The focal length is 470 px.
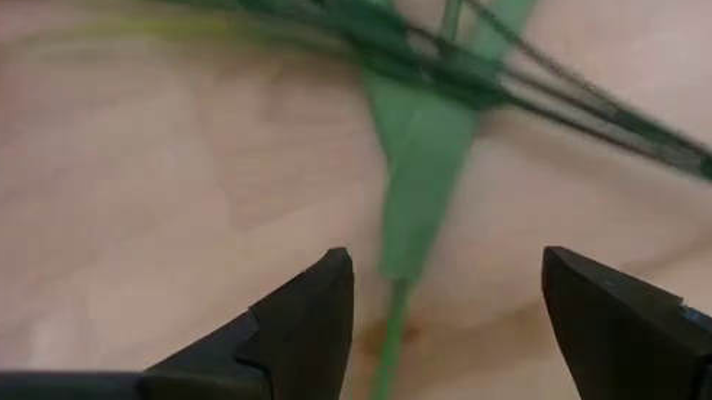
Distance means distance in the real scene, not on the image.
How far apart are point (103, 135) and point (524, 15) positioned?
12.3cm

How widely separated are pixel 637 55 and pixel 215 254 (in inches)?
5.21

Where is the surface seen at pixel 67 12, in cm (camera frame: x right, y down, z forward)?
(-8.0, -5.3, 13.8)

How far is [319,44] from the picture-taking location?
0.132 metres

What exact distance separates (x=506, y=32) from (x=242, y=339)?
11.0cm

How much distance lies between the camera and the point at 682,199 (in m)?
0.125

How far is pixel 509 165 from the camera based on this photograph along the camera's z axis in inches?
5.04

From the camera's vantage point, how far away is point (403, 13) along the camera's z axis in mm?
132

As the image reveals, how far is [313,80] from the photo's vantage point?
132 millimetres

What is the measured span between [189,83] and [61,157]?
1.55 inches

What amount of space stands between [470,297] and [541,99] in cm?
5.9

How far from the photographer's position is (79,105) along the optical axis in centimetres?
13.6

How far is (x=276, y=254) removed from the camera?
0.425ft

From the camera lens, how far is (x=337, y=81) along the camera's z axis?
13.2cm

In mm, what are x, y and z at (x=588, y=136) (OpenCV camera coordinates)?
(66, -18, 127)

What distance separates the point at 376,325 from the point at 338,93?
64mm

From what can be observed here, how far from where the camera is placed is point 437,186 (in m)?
0.126

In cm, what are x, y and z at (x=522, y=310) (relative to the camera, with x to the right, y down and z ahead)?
(4.6, 3.0, 12.5)
